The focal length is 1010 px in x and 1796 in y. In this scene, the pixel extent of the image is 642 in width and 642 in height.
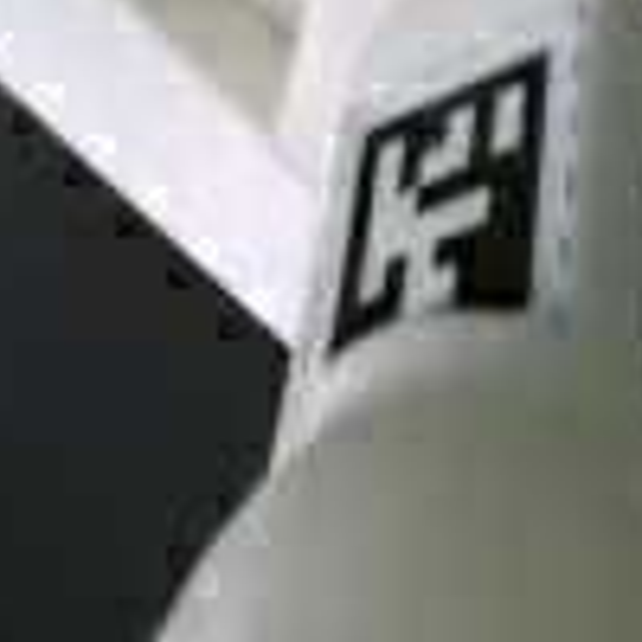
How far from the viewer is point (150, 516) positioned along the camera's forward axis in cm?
24.9

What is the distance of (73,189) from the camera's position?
0.223 metres

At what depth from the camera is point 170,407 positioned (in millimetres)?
238

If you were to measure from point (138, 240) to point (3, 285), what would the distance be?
3.2cm

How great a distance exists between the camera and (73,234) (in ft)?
0.744

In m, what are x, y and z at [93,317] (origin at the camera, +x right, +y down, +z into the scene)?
(-0.051, 0.000, 0.233)

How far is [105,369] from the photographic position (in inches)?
9.33

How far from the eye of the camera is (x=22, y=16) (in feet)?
0.583

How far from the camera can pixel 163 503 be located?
0.248 meters

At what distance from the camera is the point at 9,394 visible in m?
0.242

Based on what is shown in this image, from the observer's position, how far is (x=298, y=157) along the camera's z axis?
0.492 ft

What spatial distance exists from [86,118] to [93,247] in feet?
0.153

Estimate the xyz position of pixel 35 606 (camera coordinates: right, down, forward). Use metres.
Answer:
(-0.073, 0.041, 0.262)

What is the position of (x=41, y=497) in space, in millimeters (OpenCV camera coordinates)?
(-68, 24, 251)
